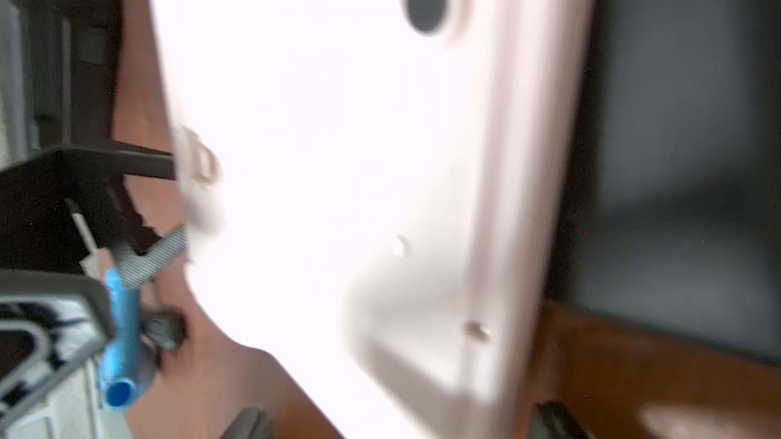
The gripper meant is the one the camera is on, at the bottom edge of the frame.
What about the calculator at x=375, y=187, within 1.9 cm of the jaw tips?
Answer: no
